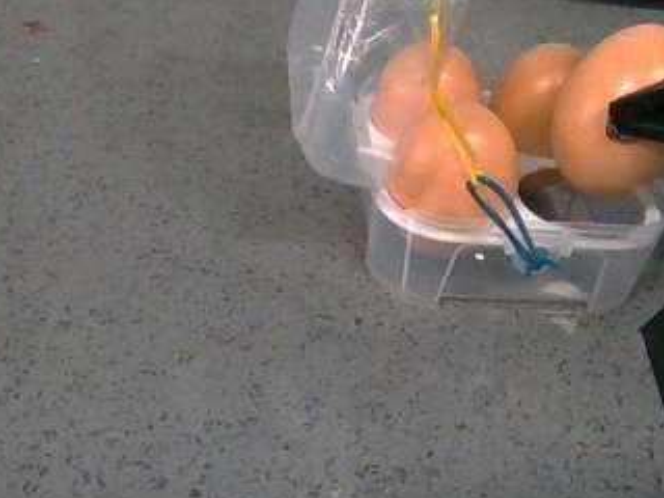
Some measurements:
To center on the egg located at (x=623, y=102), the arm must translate right.
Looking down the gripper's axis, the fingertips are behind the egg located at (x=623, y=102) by 135 millimeters.
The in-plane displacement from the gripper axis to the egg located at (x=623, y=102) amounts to 104 millimeters right and 41 millimeters down.
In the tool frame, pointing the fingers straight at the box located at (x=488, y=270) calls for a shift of 73 millimeters right and 102 millimeters down.
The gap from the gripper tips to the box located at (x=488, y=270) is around 183 millimeters.
